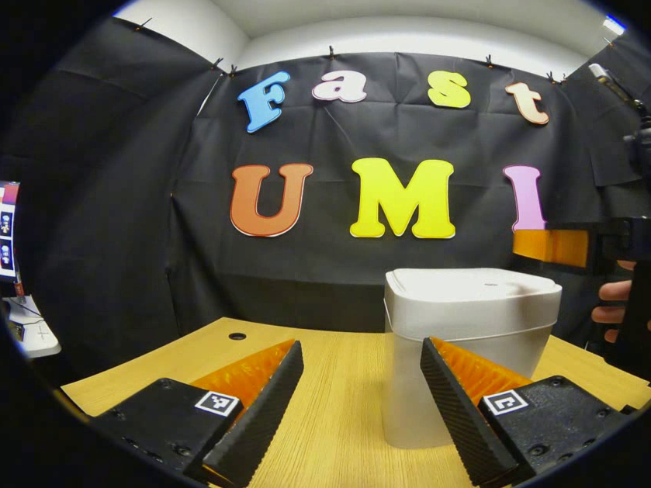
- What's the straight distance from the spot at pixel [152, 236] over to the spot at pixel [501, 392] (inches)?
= 37.5
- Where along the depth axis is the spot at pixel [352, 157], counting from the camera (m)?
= 0.776
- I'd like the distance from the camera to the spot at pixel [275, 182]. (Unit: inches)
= 32.0
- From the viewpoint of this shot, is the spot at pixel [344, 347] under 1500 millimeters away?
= Yes.
